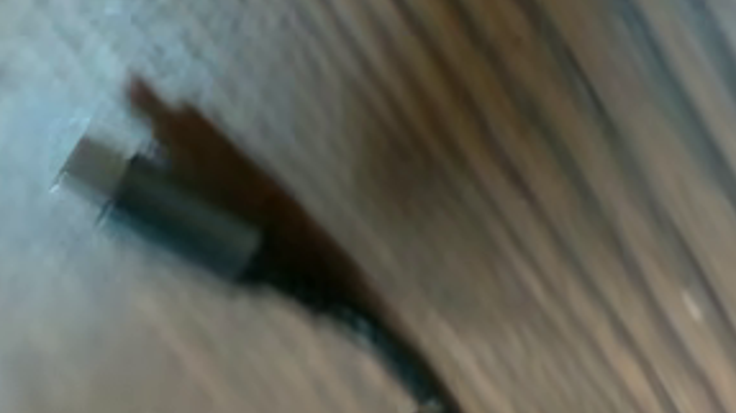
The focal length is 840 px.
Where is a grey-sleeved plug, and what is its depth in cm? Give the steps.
Position in the image: (150, 203)
Edges: (67, 160), (254, 251)
Size in pixels = sqrt((254 - 67)^2 + (251 - 160)^2) = 208 px
True size: about 3.0 cm
Depth = focal length * true size / size in pixels = 840 * 3.0 / 208 = 12.1 cm
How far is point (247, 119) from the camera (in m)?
0.11
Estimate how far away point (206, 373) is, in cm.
14.1
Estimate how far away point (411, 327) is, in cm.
12.7
